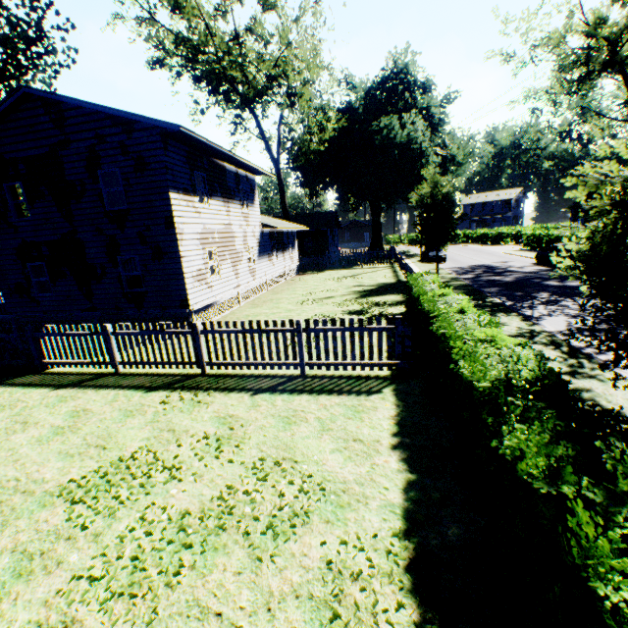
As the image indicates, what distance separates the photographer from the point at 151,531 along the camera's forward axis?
172 inches

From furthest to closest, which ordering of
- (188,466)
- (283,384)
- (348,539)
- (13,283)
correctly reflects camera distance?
(13,283), (283,384), (188,466), (348,539)

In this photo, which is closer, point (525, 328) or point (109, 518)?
point (109, 518)

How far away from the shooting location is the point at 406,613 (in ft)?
10.7

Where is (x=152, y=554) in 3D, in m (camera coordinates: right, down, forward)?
(-2.10, 3.13, 4.09)

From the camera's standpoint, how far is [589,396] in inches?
261

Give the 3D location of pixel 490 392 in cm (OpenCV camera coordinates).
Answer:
(239, 106, 427)

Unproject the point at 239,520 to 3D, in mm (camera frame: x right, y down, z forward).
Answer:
(-1050, 2927, 4449)

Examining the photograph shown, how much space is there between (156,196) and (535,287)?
64.5 feet

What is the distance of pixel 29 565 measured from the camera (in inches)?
160

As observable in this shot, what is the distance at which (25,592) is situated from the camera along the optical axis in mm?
3758

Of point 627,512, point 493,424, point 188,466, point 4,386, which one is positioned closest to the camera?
point 627,512

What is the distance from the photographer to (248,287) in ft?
66.5

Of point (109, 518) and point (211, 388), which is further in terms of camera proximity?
point (211, 388)

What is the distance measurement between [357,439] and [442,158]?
51154mm

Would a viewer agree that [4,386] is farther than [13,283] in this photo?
No

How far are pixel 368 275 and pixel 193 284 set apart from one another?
17247 millimetres

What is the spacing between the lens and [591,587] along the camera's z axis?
205 cm

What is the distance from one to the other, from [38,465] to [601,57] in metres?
38.9

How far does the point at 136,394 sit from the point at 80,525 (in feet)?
14.2

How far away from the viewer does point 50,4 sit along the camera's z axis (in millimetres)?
18391

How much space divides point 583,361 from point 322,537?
324 inches

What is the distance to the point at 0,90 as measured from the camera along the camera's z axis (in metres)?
19.3
